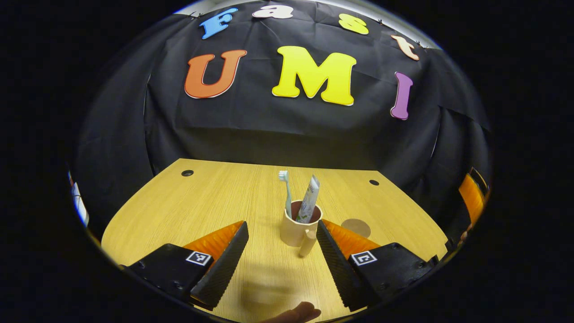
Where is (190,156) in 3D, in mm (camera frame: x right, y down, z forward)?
(-454, -47, 581)

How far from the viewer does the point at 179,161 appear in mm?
549

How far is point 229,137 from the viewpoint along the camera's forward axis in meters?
0.556

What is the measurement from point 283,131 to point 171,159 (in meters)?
0.598

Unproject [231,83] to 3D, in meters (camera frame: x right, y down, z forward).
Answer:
(-0.216, -0.372, 0.458)

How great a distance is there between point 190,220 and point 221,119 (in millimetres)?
441

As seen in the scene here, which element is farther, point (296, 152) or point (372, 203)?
point (296, 152)

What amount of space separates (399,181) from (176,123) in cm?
128.6

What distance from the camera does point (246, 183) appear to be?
0.472 metres

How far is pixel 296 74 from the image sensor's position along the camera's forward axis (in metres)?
0.452

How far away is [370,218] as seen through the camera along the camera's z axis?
0.340 metres

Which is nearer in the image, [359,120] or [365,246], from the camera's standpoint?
[365,246]

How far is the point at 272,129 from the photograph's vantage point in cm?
54.9

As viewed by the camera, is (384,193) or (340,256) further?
(384,193)

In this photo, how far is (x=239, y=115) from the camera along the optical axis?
51.5 centimetres

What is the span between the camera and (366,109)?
0.507 meters

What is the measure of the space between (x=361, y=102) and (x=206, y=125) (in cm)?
66.8

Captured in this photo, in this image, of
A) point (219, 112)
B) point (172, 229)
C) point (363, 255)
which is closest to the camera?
point (363, 255)

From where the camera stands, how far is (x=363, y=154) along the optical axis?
2.039ft

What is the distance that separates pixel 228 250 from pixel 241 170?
1.619 feet

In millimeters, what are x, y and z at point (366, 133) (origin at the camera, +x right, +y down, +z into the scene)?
(370, -168, 564)

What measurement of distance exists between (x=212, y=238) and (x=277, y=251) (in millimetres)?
195

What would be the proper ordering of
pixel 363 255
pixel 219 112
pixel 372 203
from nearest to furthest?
pixel 363 255 < pixel 372 203 < pixel 219 112
